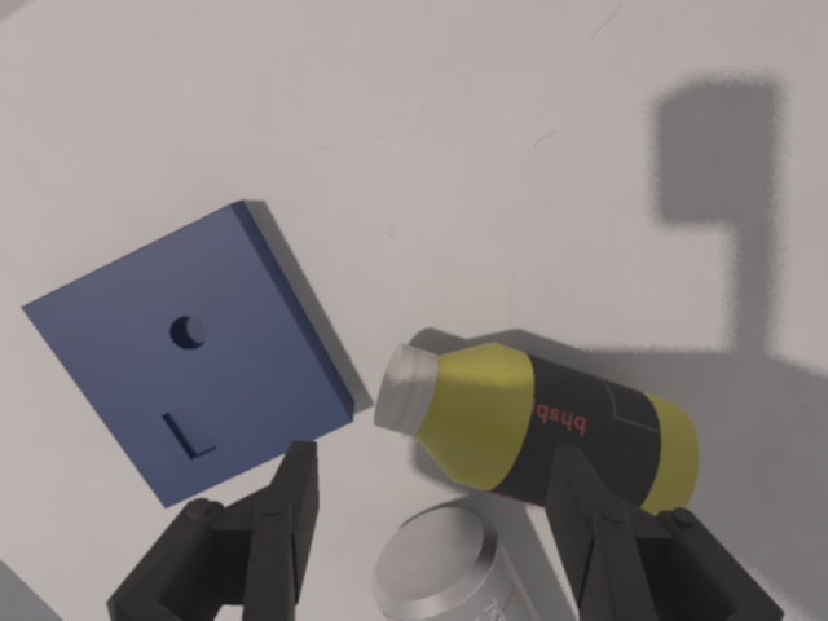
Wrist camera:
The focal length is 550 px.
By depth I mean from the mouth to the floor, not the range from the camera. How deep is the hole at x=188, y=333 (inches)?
About 0.3 inches
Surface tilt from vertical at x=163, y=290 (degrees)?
About 90 degrees
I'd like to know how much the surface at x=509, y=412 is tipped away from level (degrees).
About 28 degrees
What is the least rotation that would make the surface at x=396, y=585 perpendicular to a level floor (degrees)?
About 0 degrees
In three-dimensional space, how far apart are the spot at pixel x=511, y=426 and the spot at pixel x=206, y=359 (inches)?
About 4.2 inches
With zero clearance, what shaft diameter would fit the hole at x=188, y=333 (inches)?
About 0.5 inches
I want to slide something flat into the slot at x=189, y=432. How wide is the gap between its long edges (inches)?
About 0.4 inches
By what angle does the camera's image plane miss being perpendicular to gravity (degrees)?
About 16 degrees
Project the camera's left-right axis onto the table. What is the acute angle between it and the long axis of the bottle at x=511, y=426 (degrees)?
About 20 degrees
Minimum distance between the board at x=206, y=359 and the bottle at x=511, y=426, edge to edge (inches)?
About 0.4 inches
